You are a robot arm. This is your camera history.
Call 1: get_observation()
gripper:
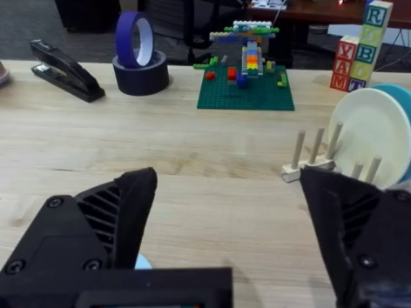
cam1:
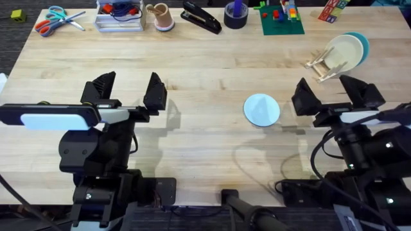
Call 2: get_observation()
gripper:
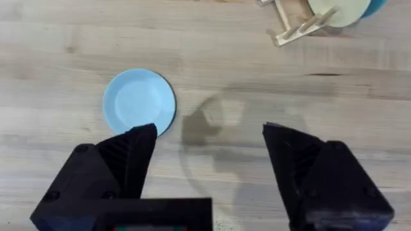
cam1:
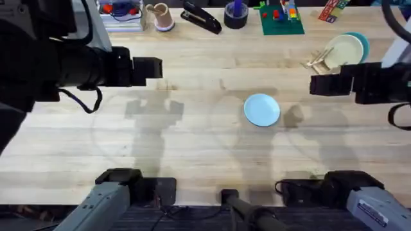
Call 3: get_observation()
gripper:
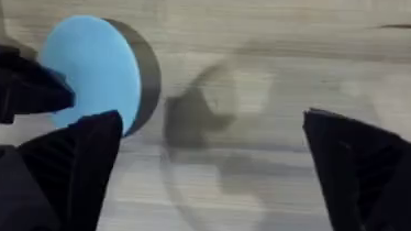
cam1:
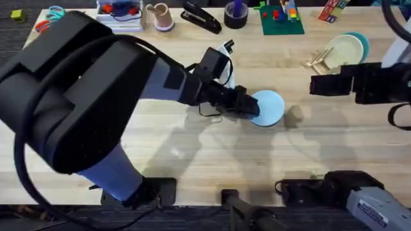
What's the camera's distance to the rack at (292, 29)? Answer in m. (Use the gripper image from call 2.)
Depth: 0.350 m.

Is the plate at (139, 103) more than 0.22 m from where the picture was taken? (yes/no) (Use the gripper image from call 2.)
Yes.

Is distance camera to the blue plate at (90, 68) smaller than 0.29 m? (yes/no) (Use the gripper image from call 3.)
No.

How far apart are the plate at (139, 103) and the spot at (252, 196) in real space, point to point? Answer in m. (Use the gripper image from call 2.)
Somewhere around 0.235 m.

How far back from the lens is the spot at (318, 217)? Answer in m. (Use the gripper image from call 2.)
Close to 0.099 m.

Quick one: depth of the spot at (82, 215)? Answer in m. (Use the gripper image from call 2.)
0.096 m from the camera.

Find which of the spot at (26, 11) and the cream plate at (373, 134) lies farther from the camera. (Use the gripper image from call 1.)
I think the spot at (26, 11).

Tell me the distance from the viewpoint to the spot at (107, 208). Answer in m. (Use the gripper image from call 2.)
About 0.098 m from the camera.

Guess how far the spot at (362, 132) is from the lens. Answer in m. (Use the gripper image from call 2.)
The camera is 0.367 m from the spot at (362, 132).

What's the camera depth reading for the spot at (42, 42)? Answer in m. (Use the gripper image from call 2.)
Roughly 0.378 m.

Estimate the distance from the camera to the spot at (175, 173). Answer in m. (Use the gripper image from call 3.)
Its depth is about 0.383 m.

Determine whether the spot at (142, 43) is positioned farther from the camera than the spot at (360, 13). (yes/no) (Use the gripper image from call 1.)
No.

